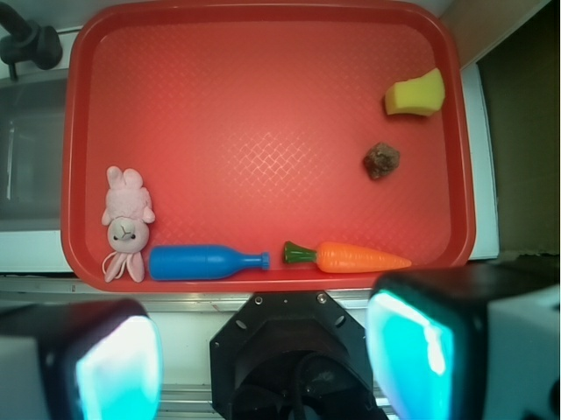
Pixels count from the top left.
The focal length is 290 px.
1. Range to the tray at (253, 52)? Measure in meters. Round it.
I'd say 0.30 m.
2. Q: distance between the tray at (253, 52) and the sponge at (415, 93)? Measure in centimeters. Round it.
Estimated: 17 cm.
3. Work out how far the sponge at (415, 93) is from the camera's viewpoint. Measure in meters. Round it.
That's 0.28 m.
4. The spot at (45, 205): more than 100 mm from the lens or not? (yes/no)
Yes
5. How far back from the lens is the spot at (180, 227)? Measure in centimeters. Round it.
Estimated at 29 cm.
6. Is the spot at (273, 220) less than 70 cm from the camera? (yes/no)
Yes
